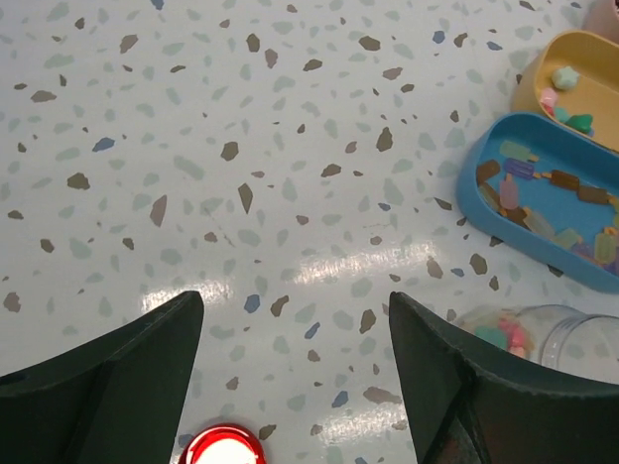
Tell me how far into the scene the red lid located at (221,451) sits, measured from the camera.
28.0cm
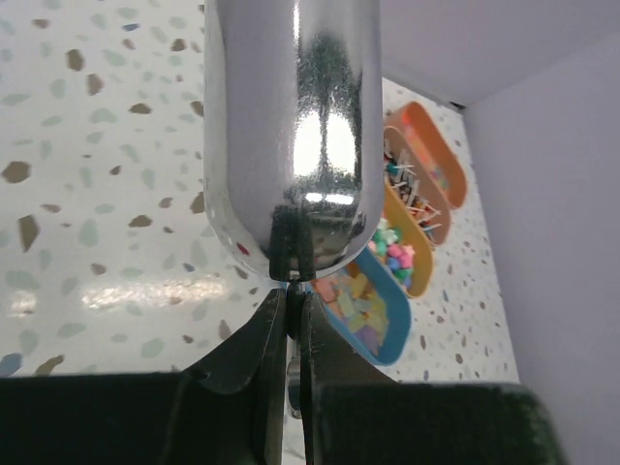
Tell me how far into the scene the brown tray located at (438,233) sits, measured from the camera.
58.4cm
